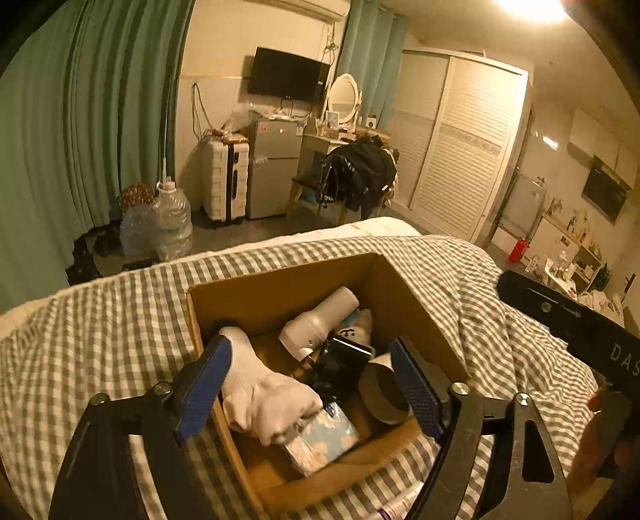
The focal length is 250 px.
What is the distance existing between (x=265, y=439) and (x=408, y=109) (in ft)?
9.654

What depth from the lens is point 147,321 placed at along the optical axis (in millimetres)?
246

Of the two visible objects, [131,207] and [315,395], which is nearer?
[315,395]

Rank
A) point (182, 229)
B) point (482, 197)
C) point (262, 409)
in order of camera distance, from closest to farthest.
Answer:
point (262, 409) → point (182, 229) → point (482, 197)

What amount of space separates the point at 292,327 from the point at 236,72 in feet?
6.592

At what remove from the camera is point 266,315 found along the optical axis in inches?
10.09

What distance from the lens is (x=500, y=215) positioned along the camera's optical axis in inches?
94.84

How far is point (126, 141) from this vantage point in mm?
1260

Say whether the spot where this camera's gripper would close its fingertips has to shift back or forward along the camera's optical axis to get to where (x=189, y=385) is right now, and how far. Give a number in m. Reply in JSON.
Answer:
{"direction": "back", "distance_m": 0.056}

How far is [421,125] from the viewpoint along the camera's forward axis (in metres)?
2.050

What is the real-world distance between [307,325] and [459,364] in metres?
0.163

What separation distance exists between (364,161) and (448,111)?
1565mm

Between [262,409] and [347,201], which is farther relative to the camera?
[347,201]

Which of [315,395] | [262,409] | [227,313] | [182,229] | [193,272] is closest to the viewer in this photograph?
[262,409]

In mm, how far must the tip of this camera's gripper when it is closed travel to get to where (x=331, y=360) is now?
108

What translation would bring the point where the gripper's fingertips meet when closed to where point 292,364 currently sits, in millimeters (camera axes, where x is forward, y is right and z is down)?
(135, -21, 68)

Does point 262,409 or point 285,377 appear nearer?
point 262,409

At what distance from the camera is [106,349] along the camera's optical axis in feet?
0.637

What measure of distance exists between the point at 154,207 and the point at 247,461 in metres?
1.368

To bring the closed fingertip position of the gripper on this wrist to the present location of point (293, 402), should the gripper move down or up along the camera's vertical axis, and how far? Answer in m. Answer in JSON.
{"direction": "down", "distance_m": 0.071}

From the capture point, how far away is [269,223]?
187.5 centimetres

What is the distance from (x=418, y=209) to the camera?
2410 millimetres

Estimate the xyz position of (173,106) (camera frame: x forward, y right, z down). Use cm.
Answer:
(128.0, -100.9, -122.5)

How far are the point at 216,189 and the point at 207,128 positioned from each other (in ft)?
1.861

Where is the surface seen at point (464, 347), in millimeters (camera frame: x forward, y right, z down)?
(344, 259, 124)

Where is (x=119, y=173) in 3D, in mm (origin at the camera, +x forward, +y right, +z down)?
(1377, -1498, -784)

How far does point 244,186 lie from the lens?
161.1cm
